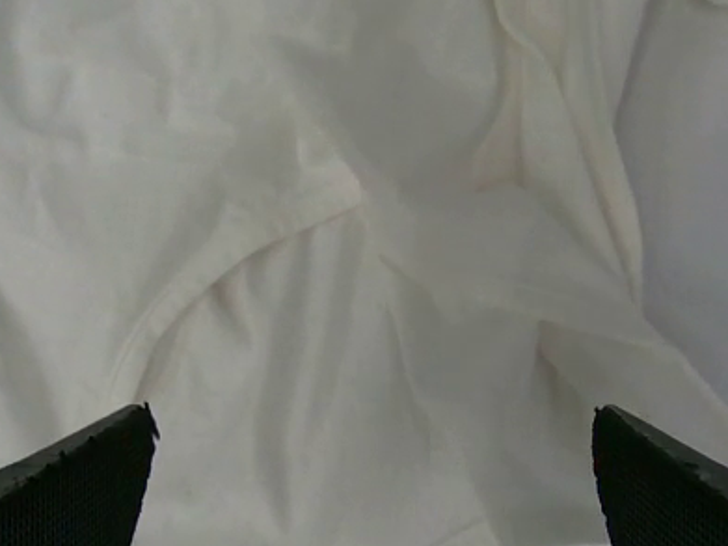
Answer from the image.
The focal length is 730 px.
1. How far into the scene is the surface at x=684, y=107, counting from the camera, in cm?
24.9 cm.
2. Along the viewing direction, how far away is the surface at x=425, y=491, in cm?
26.2 cm.
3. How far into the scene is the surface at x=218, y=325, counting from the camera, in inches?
11.0 in.
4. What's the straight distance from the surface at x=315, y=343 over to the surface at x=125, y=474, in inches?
5.5 in.
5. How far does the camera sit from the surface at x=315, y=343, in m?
0.272 m.
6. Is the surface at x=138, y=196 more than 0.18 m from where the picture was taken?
Yes.
